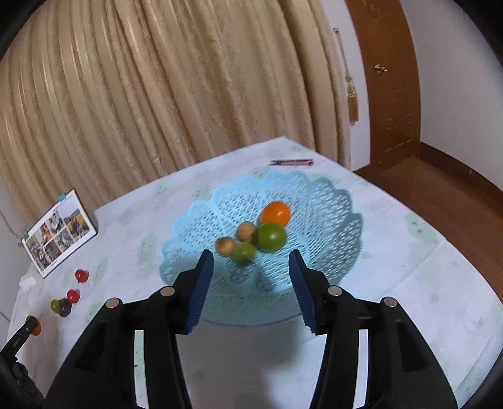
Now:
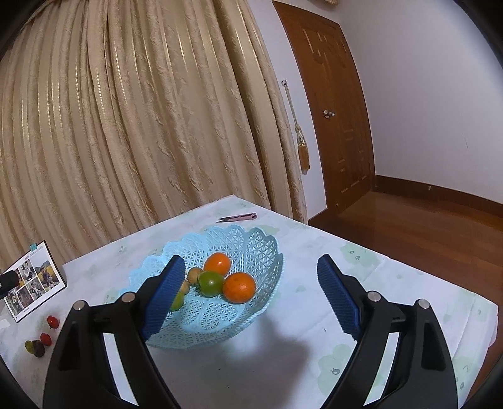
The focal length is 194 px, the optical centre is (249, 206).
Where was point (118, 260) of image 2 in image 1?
[156, 203]
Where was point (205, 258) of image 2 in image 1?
[260, 205]
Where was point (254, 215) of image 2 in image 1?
[310, 161]
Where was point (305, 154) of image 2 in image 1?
[354, 105]
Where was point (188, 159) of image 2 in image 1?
[234, 97]
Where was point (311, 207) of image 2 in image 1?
[354, 160]
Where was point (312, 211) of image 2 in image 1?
[355, 164]
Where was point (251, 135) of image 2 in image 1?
[301, 78]
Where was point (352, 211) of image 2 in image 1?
[394, 173]
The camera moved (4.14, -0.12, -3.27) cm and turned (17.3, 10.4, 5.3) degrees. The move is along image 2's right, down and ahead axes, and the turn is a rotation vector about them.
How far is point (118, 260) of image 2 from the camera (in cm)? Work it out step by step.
In image 1: (156, 203)
Lens distortion: too large to triangulate
Estimated depth ~ 39.3 cm
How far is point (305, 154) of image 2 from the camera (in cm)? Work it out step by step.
In image 1: (354, 105)
Lens distortion: too large to triangulate
Estimated depth ~ 132.3 cm
